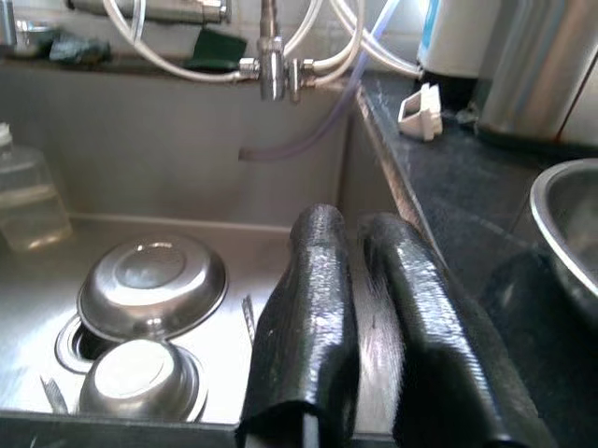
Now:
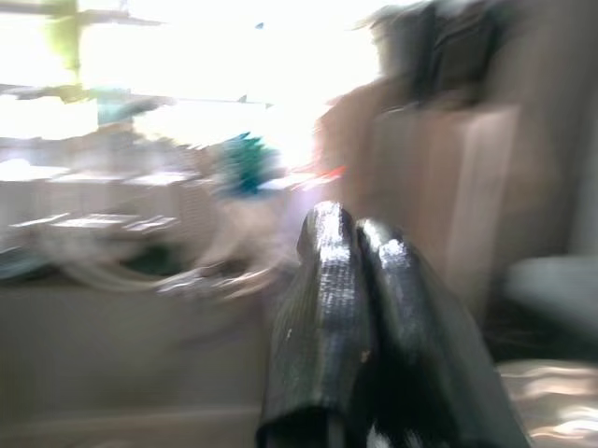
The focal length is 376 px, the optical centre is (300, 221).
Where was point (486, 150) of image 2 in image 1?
out of view
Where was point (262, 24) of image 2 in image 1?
out of view
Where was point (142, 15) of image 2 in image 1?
out of view
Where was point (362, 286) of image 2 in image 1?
on the gripper
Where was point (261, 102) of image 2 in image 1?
out of view
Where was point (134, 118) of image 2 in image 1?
out of view
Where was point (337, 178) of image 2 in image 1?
out of view
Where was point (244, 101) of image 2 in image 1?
out of view
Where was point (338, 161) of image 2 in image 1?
out of view
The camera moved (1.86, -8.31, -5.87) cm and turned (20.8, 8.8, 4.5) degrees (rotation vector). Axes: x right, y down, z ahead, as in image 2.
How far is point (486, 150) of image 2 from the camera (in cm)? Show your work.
In image 1: out of view, so can't triangulate
Depth by eye ≈ 36.2 cm
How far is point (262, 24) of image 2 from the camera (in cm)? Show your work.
In image 1: out of view, so can't triangulate
Depth by eye ≈ 52.8 cm
